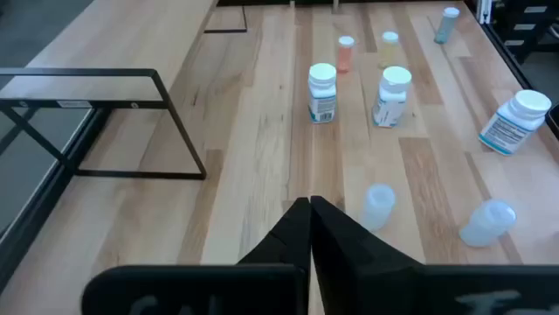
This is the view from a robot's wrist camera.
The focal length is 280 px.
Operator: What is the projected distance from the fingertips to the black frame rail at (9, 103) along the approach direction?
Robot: roughly 21.1 centimeters
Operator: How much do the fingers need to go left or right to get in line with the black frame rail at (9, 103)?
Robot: left 30.9 centimeters
